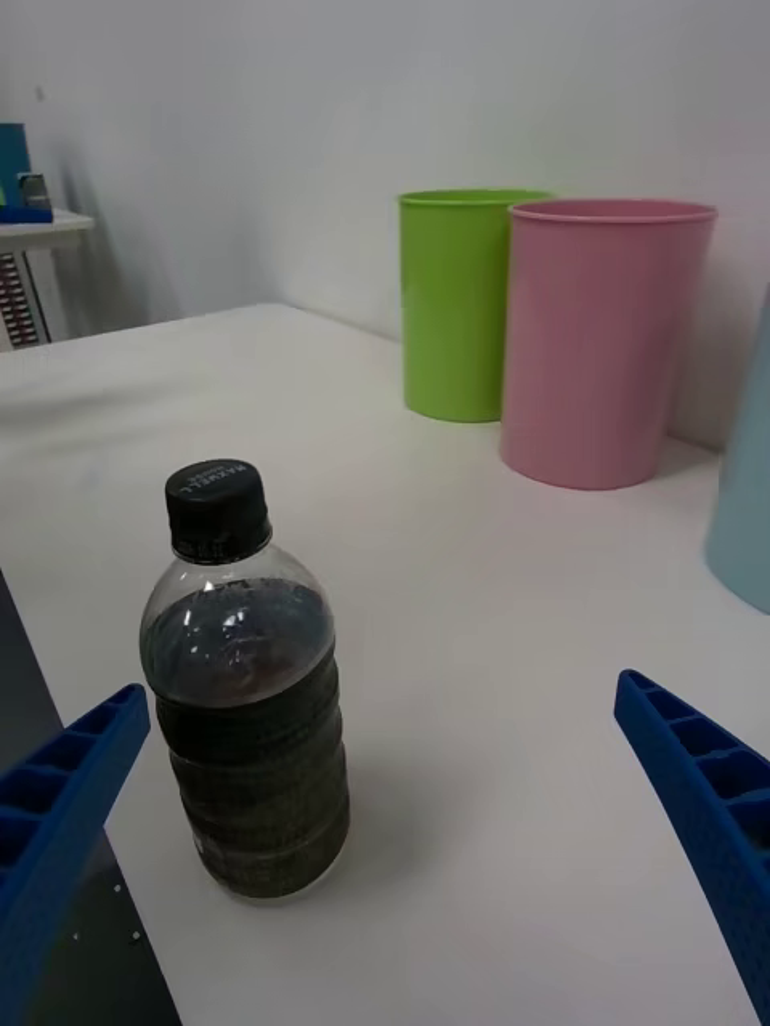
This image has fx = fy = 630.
(1) What does the pink bin at pixel (597,318) measure lengthwise?
Solution: Looks like 26.2 cm.
(2) Grasp planning: width of the pink bin at pixel (597,318)?
Solution: Maybe 14.2 cm.
(3) What's the camera's distance to the pink bin at pixel (597,318)?
Solution: It's about 48.4 cm away.
